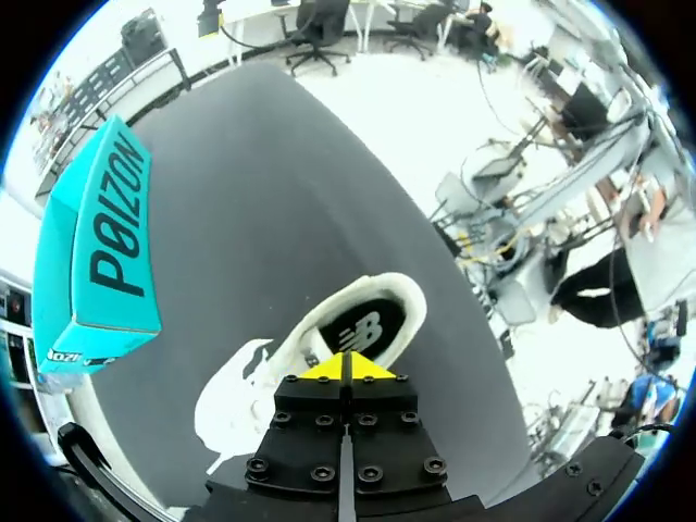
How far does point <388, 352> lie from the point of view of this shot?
17.7 cm

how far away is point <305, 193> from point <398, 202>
13.3 cm

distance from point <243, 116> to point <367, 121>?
129.4 cm

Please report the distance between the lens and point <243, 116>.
35.3 cm

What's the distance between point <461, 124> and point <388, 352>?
202.6 cm

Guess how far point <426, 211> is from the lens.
115.9 cm

